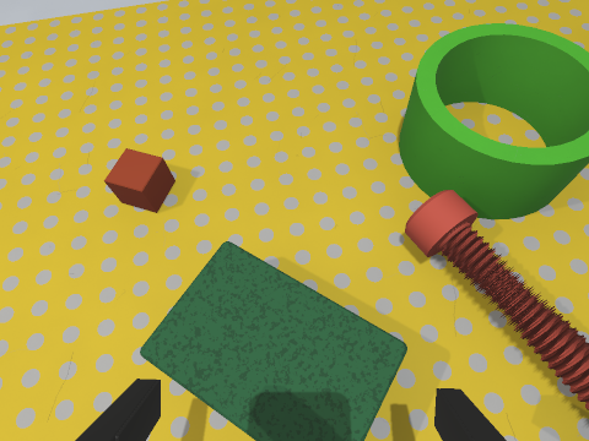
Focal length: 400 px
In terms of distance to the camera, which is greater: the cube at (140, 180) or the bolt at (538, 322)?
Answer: The cube, by depth.
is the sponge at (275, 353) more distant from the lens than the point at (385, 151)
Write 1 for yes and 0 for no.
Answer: 0
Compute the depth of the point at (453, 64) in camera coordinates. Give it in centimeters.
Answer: 22 cm.
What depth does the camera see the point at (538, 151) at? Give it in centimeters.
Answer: Somewhere near 17 cm.
